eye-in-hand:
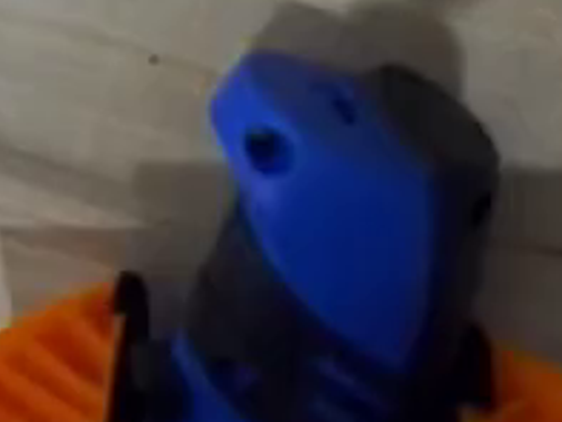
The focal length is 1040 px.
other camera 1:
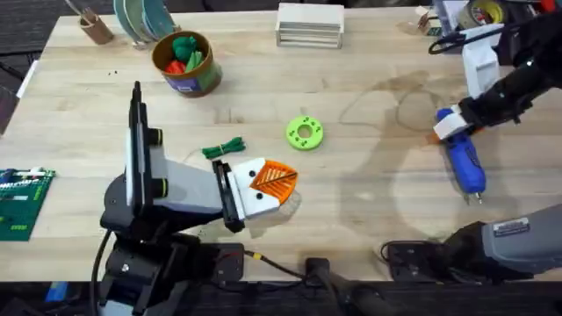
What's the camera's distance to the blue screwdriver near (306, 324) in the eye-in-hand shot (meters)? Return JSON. {"answer_m": 0.17}
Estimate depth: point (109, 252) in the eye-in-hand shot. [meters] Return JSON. {"answer_m": 0.20}
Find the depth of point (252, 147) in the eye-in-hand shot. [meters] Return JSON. {"answer_m": 0.17}
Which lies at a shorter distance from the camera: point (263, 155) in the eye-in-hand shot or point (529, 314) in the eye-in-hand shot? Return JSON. {"answer": "point (263, 155) in the eye-in-hand shot"}
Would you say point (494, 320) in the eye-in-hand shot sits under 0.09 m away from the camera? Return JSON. {"answer": false}
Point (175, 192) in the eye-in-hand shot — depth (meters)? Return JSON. {"answer_m": 0.19}
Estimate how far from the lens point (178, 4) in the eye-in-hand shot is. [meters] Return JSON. {"answer_m": 0.17}
